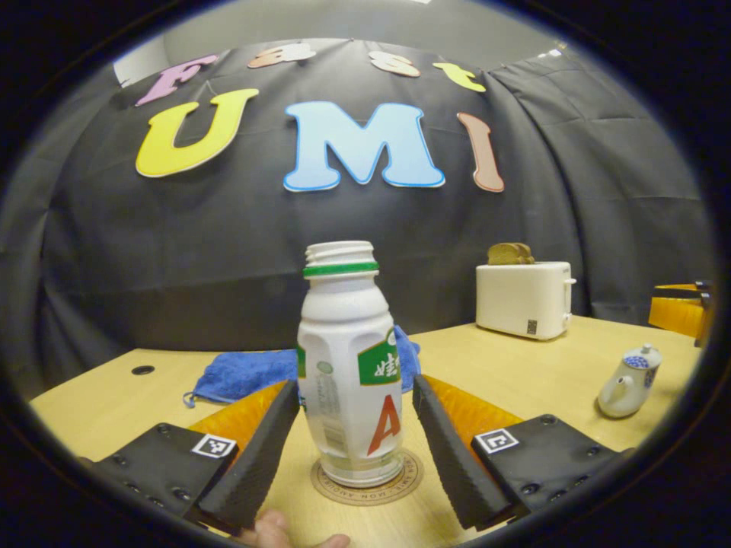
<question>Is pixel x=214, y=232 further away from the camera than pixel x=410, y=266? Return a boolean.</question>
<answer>false</answer>
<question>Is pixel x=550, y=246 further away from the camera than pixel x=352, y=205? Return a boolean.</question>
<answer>true</answer>
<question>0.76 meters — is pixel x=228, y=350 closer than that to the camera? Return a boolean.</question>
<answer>true</answer>
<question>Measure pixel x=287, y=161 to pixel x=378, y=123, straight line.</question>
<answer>0.271 meters</answer>
